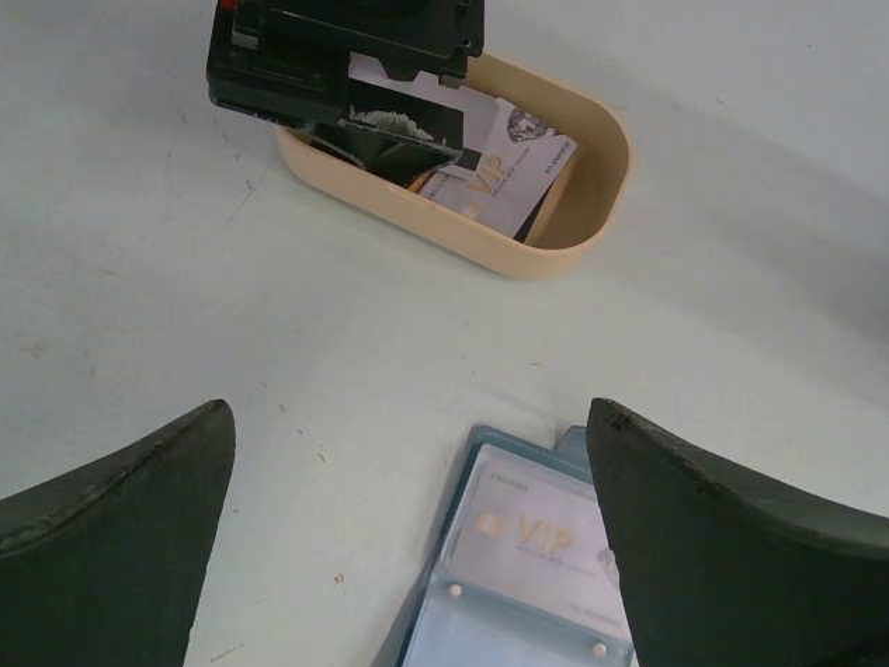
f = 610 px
Query: Assuming the whitish VIP card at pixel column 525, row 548 stays put, should the beige oval tray at pixel column 572, row 225 be carried down or up in the picture to reach it?
Result: down
Query: would the gripper's fingertips end up beyond the whitish VIP card after going 4.1 centimeters forward? (yes/no)
Result: yes
Query: Which way do you shift the gripper sideways to narrow the gap between it and the beige oval tray at pixel column 572, row 225?
Result: right
Query: Considering only the image's vertical axis, to reach the card holder at pixel column 523, row 607, which way does the beige oval tray at pixel column 572, row 225 need to move?
Result: down
Query: OK, so which way does the card holder at pixel column 523, row 607 need to be slid to line up with the gripper, left or right in this view?
Result: left
